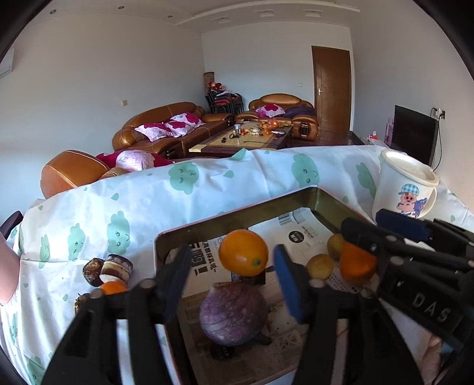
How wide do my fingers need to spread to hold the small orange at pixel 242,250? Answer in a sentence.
Width-wise, the small orange at pixel 242,250 comes in at 3.6 centimetres.
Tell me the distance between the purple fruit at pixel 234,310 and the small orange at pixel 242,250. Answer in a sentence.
The distance from the purple fruit at pixel 234,310 to the small orange at pixel 242,250 is 4.2 centimetres.
